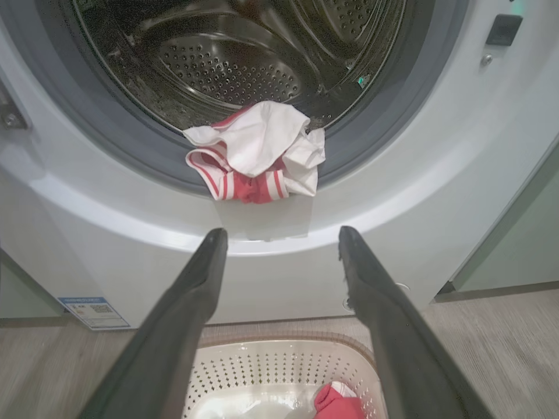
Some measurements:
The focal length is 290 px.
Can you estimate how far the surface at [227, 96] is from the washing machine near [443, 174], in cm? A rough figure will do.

Approx. 46 cm.

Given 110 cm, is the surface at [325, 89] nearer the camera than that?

Yes.

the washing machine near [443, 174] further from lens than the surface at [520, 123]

Yes.

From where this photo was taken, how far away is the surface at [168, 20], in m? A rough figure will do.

Approx. 0.49 m.

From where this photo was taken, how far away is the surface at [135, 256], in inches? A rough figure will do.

Approx. 14 in.

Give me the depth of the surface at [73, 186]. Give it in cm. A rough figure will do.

Approx. 30 cm.

